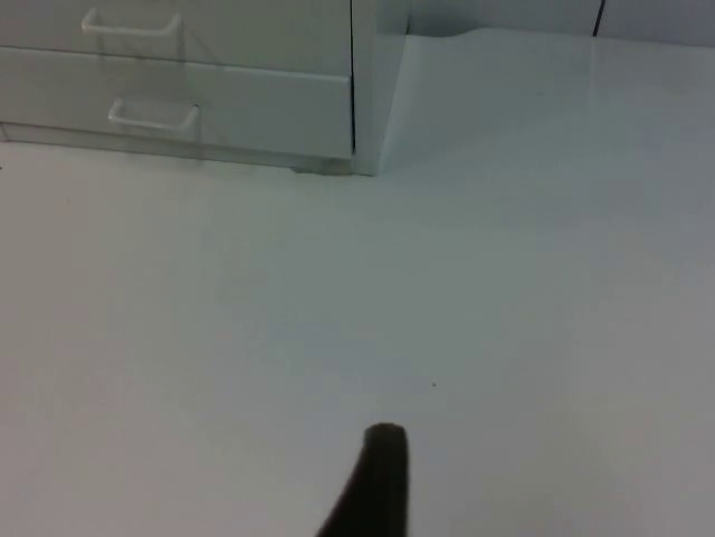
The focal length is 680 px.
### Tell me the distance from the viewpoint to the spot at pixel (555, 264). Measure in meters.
0.517 meters

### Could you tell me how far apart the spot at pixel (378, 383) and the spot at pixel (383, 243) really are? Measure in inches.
5.0 inches

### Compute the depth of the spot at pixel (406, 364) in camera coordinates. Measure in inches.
18.2 inches

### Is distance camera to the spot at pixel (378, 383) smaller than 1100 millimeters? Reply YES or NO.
YES

